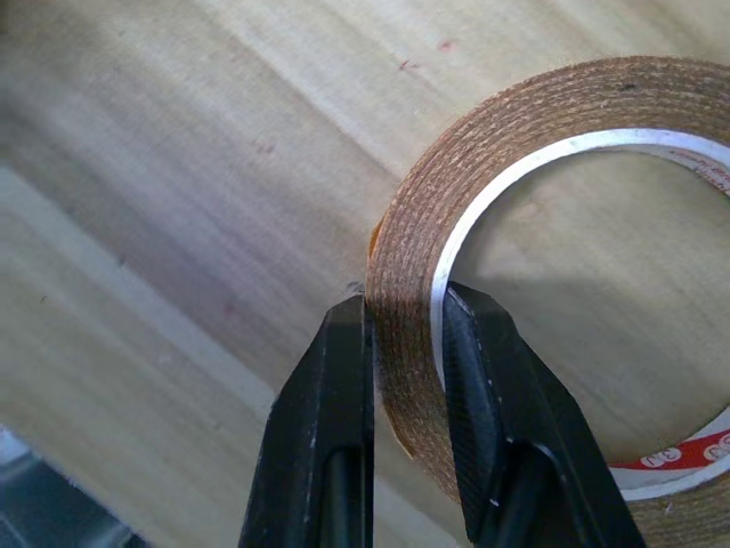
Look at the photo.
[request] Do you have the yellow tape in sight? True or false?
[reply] true
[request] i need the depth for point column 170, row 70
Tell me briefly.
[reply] Estimated at 105 mm.
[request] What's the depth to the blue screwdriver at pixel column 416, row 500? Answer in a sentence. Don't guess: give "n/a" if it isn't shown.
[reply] n/a
